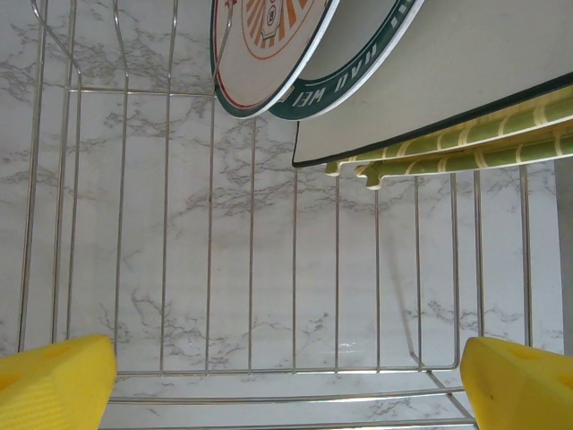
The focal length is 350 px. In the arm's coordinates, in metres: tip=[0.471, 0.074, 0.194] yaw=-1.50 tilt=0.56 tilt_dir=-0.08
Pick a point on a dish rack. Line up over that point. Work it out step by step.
Dish rack: at (74, 89)
Going straight down, the gripper lands at: (267, 293)
Offset right in the picture ~ -0.149 m
Offset up in the picture ~ 0.154 m
Picture right, in the arm's axes = (cos(yaw), sin(yaw)) = (cos(-1.50), sin(-1.50)) = (0.071, -0.997)
Picture up, in the arm's axes = (-sin(yaw), cos(yaw)) = (0.997, 0.071)
Move = offset right * picture right + offset up * picture up = -0.149 * (0.071, -0.997) + 0.154 * (0.997, 0.071) = (0.143, 0.159) m
Goal = tip + move = (0.471, 0.074) + (0.143, 0.159) = (0.614, 0.233) m
Length of the move = sqrt(0.143**2 + 0.159**2) = 0.214 m
Already lined up (within 0.02 m)? 0.214 >= 0.02, so no
